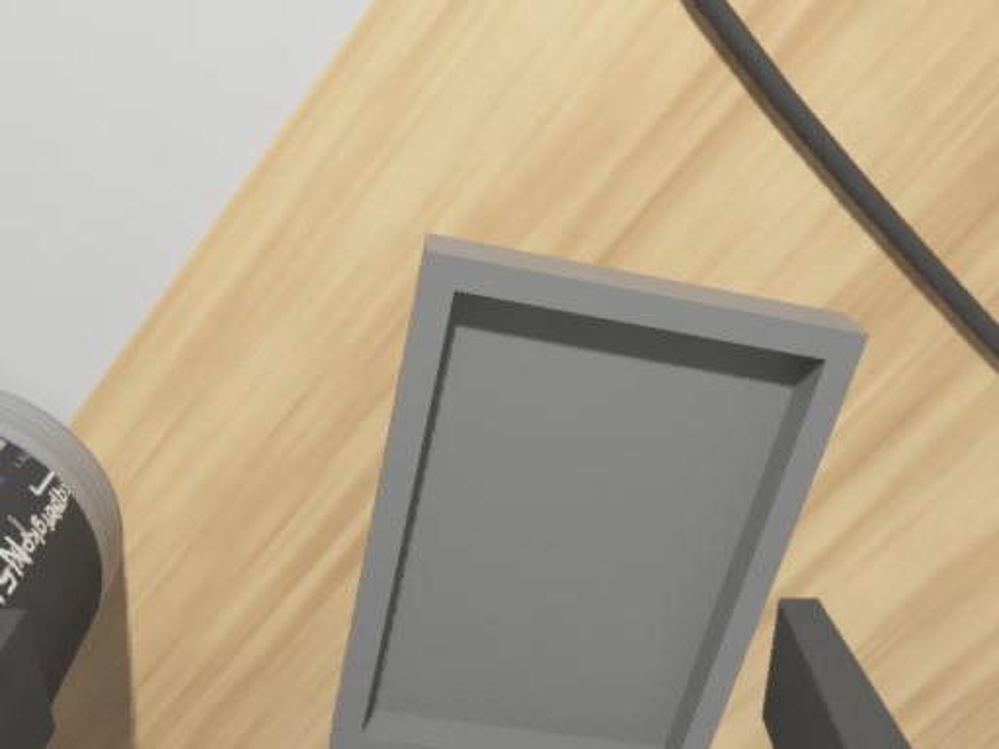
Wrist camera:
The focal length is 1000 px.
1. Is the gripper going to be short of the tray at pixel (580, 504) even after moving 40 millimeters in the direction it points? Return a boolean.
True
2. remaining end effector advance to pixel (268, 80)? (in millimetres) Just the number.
95
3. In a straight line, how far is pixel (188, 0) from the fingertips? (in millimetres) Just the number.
123
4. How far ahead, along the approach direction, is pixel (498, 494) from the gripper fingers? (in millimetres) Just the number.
90
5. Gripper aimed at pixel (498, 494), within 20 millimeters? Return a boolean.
False
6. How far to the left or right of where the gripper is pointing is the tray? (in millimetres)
right: 30
